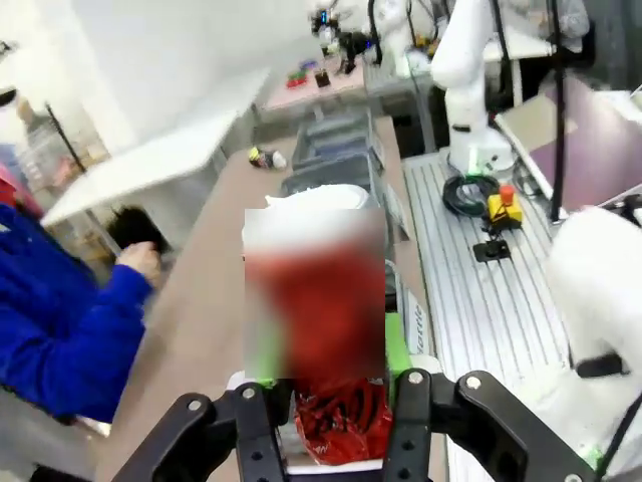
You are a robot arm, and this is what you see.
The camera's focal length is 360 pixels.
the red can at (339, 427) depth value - 12.3 cm
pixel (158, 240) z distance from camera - 251.0 cm
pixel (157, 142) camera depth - 184.4 cm
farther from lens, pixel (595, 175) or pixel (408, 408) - Pixel (595, 175)
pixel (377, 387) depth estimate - 12.6 cm
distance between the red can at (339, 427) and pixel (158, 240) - 267.5 cm
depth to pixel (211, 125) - 176.8 cm
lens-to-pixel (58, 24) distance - 138.3 cm
